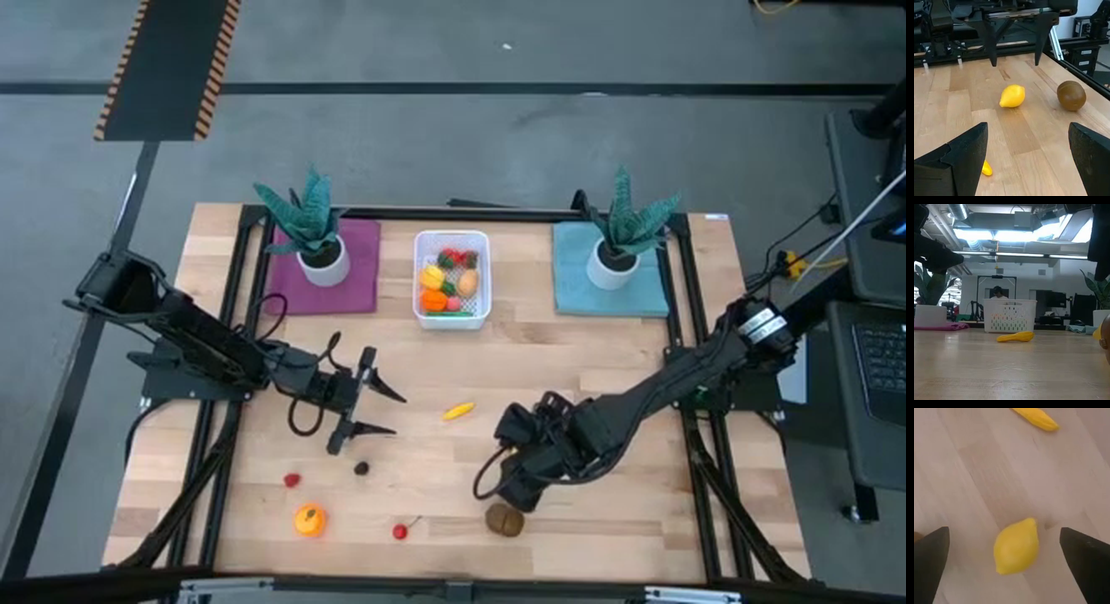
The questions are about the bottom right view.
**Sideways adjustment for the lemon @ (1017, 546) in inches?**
0.5 in to the right.

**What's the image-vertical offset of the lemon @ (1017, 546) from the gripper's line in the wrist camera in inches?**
Shift 1.6 in down to line up.

